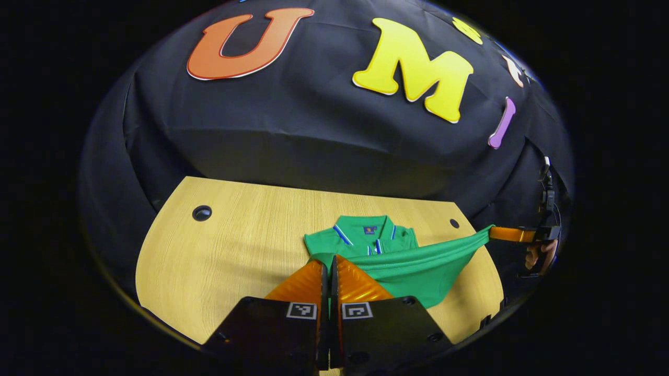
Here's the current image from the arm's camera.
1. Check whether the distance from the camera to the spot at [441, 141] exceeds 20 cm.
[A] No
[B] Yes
B
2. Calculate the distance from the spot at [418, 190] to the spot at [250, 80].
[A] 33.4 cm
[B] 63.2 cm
B
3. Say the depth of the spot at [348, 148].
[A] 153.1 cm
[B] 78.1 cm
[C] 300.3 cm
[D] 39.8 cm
D
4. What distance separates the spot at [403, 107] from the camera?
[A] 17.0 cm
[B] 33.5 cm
B
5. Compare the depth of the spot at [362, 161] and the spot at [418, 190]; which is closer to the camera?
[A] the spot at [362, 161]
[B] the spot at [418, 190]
A
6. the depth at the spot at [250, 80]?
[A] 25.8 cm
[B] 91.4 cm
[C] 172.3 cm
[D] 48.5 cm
A
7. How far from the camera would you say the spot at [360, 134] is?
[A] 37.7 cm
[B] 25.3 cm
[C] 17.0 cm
A
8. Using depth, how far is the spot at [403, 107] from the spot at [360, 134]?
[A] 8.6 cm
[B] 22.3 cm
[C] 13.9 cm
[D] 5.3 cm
C
